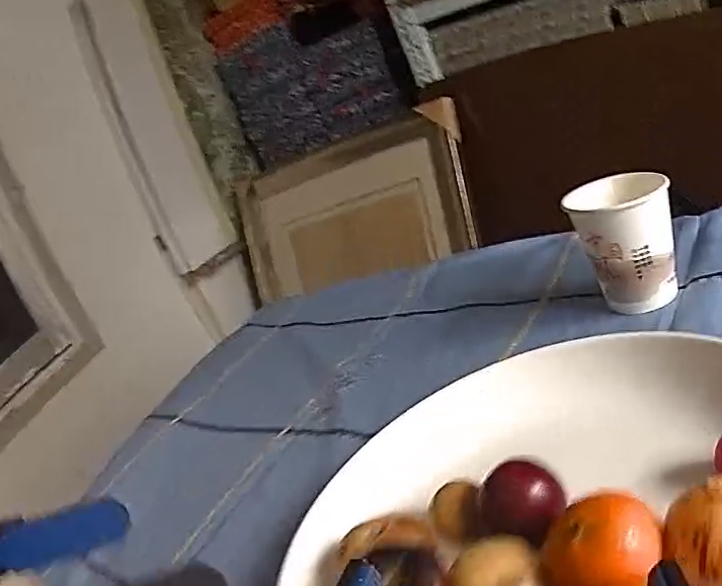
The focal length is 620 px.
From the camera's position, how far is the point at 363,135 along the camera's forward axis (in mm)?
1468

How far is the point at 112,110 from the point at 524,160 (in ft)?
3.370

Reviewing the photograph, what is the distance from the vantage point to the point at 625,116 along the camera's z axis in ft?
3.680

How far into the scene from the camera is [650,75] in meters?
1.064

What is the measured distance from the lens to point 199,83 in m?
1.672

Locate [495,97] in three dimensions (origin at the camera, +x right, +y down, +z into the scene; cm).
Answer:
(26.4, -42.2, 126.4)

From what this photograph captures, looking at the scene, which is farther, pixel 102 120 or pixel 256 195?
pixel 256 195

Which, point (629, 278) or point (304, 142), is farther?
point (304, 142)

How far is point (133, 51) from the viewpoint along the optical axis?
4.942 ft

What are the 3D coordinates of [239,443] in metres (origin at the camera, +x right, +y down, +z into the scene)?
(-0.101, 0.116, 0.488)

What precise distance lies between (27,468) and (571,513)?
1.345 metres

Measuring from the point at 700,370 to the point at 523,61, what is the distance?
107.8 cm

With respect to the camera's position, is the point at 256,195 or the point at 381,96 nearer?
the point at 381,96

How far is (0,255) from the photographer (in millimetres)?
1318

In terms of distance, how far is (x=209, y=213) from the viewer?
168.8 centimetres

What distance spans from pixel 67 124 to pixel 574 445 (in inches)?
58.36

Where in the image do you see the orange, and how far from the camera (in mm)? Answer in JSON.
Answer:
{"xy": [605, 543], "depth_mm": 187}

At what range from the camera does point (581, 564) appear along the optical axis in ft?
0.619
